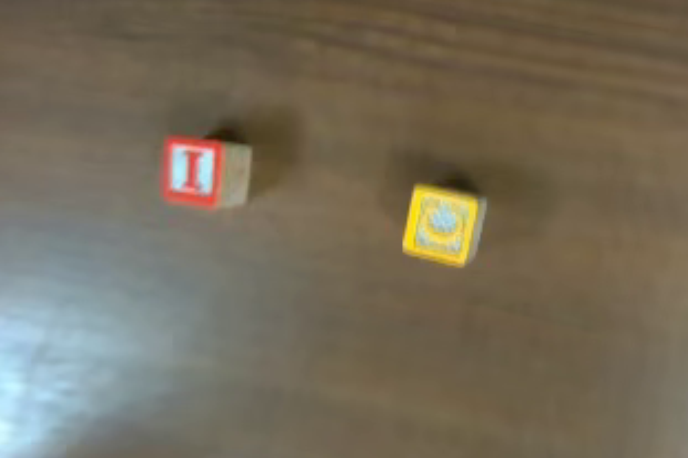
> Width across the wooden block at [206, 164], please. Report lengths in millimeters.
40 mm
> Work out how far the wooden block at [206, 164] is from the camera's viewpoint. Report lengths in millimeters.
343 mm
